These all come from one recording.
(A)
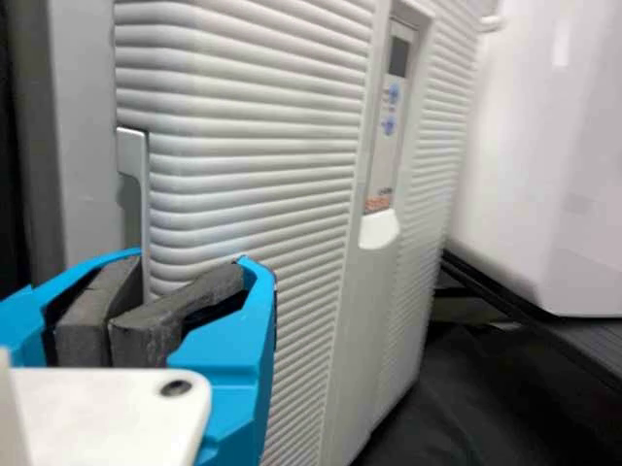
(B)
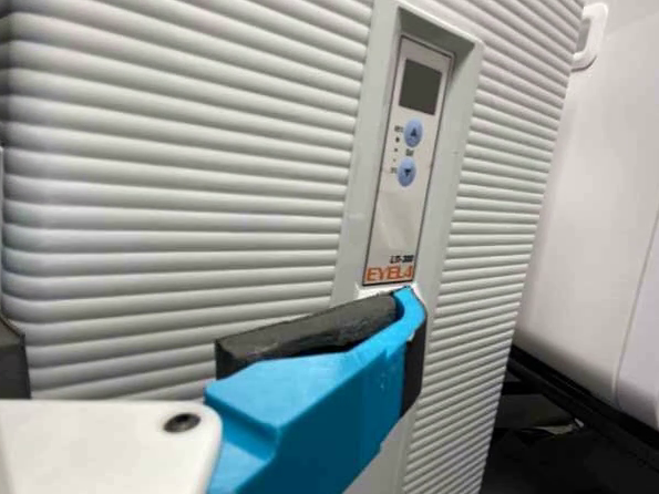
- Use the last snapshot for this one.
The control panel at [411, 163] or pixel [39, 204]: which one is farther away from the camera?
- the control panel at [411, 163]
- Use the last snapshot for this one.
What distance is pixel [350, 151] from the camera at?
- 21.7 cm
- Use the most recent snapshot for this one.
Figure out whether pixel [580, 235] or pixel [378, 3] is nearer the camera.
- pixel [378, 3]
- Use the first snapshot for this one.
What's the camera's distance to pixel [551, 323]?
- 37.7 cm
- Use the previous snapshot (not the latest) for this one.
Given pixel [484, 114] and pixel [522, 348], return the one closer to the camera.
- pixel [484, 114]
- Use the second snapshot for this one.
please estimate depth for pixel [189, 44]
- 16.2 cm
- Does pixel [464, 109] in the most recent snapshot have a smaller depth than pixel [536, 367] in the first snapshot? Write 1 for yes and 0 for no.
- 1
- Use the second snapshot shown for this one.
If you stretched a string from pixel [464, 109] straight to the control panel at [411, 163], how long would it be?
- 4.3 cm
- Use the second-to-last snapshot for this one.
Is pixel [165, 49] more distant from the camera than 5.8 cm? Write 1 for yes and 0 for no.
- 1
